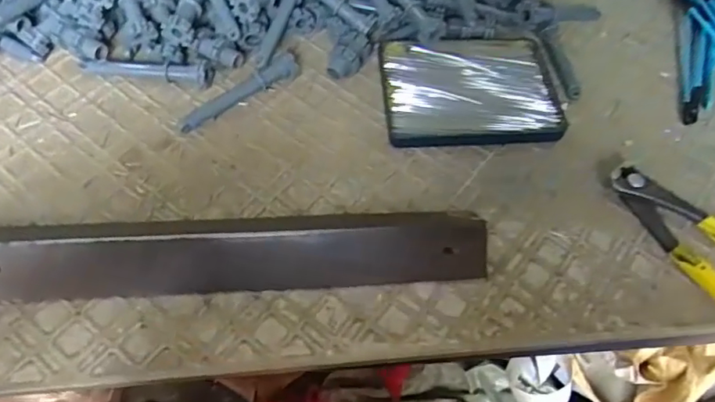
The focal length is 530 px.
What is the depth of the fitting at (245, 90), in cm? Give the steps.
Edge pixels: (183, 121), (297, 62)
True size ~ 9.3 cm
Size in the image = sqrt((297 - 183)**2 + (121 - 62)**2) = 128 px
Depth = focal length * true size / size in the image = 530 * 9.3 / 128 = 38.5 cm
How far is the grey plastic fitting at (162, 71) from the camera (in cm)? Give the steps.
Edge pixels: (83, 69), (214, 73)
True size ~ 9.4 cm
Size in the image = sqrt((214 - 83)**2 + (73 - 69)**2) = 131 px
Depth = focal length * true size / size in the image = 530 * 9.4 / 131 = 38.0 cm
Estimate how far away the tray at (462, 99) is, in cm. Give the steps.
Edge pixels: (382, 94), (556, 89)
True size ~ 13.0 cm
Size in the image = sqrt((556 - 382)**2 + (94 - 89)**2) = 174 px
Depth = focal length * true size / size in the image = 530 * 13.0 / 174 = 39.6 cm
